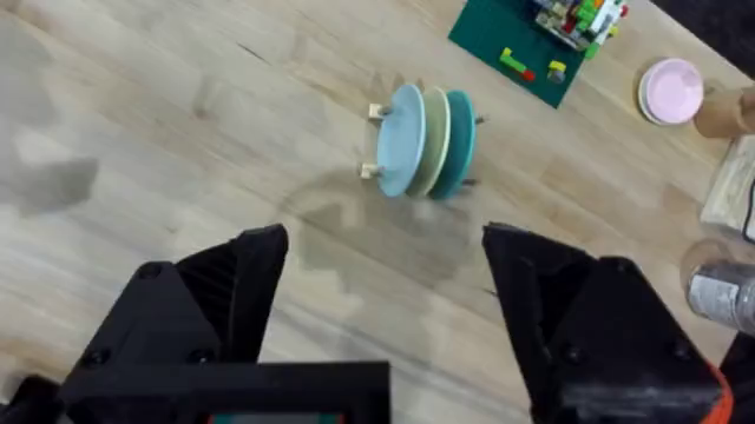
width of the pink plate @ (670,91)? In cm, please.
8 centimetres
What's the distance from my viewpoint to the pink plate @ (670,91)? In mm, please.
543 millimetres
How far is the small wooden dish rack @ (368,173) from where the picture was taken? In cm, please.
48 centimetres
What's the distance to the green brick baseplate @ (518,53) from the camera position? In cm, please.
51 centimetres
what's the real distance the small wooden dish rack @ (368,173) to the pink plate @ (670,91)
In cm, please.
40 centimetres
